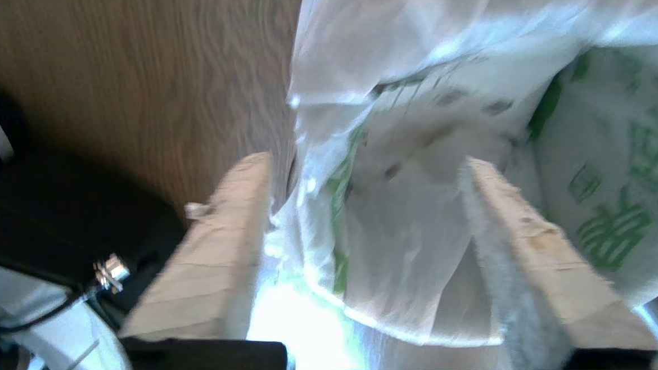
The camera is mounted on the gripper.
Input: Range to the spot at <104, 322>?
A) 15.5in
B) 6.7in
C) 23.5in
D) 10.2in
Output: A) 15.5in
Input: The spot at <106, 125> — depth?
A) 4.6in
B) 20.2in
C) 9.7in
D) 42.2in
Output: B) 20.2in
Input: quick q: the spot at <141, 281> farther from cam than the spot at <164, 132>?
A) Yes
B) No
Output: B) No
Input: How much distance separates the camera from the spot at <168, 182>?
A) 37.6in
B) 22.4in
C) 63.2in
D) 106.2in
Output: B) 22.4in
Input: what depth is the spot at <121, 111> at
A) 37.4in
B) 71.2in
C) 135.6in
D) 19.6in
Output: D) 19.6in
Input: Give me the range from the camera to the spot at <657, 132>.
A) 12.8in
B) 7.4in
Output: B) 7.4in
